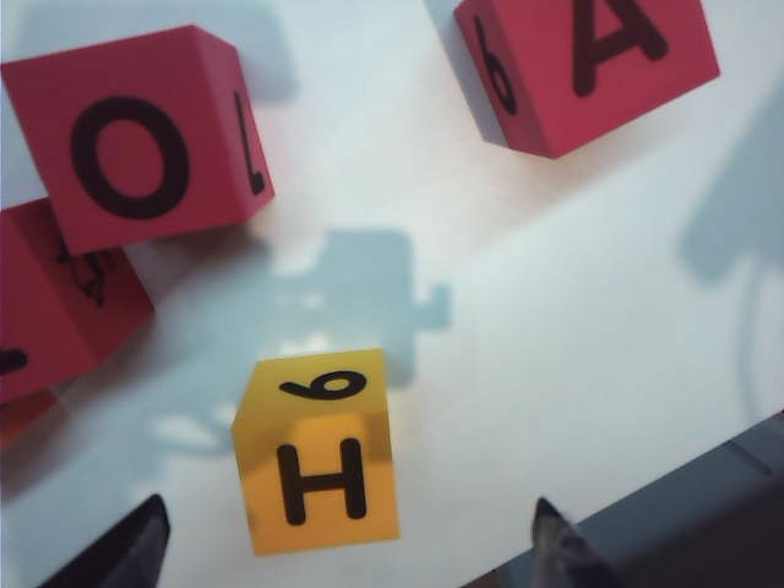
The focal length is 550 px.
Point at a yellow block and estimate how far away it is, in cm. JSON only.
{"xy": [311, 422], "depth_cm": 17.4}
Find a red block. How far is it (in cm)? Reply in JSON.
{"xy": [137, 123], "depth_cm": 14.3}
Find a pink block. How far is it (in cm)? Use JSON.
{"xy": [69, 309], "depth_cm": 15.9}
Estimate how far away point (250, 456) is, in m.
0.174
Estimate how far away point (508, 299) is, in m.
0.219
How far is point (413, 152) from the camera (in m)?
0.199
